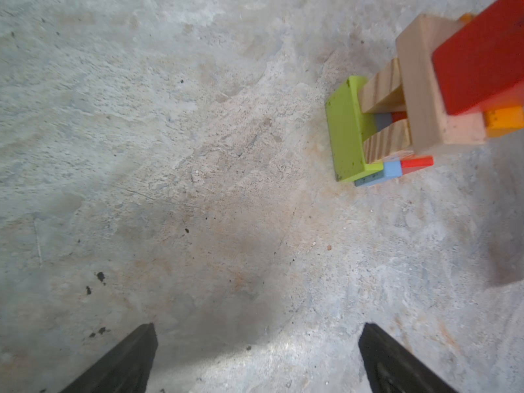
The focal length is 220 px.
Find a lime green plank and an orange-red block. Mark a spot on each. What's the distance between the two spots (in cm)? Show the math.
Lime green plank: at (351, 124), depth ≈ 14.6 cm
Orange-red block: at (512, 59), depth ≈ 7.7 cm
Offset in the image plane ≈ 2.7 cm
Depth offset = 14.6 - 7.7 = 6.9 cm
Total distance = √(offset in the image plane² + depth offset²) = √(2.7² + 6.9²) = 7.4 cm
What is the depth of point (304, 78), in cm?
17.0
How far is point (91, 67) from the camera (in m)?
0.13
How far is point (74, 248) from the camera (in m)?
0.12
